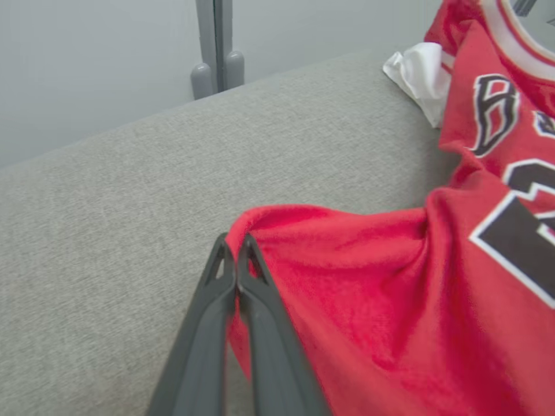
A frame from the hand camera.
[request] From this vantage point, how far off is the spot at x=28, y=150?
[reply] Roughly 407 mm.
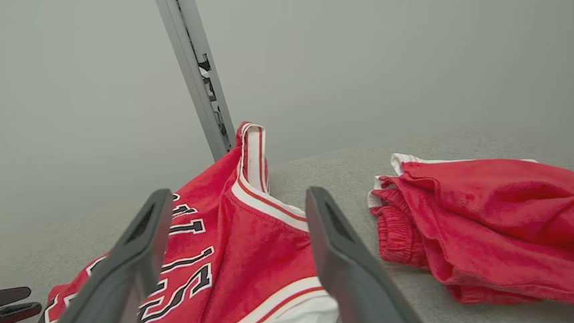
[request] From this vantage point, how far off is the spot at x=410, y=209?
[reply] Roughly 242 mm.
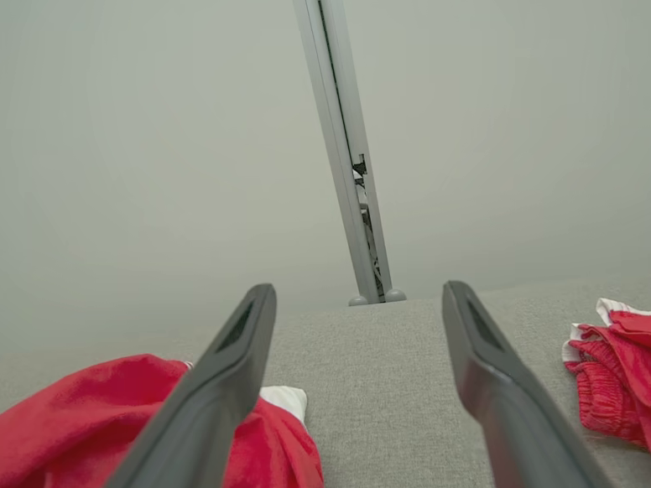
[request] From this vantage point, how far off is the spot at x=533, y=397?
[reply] Roughly 67 mm.
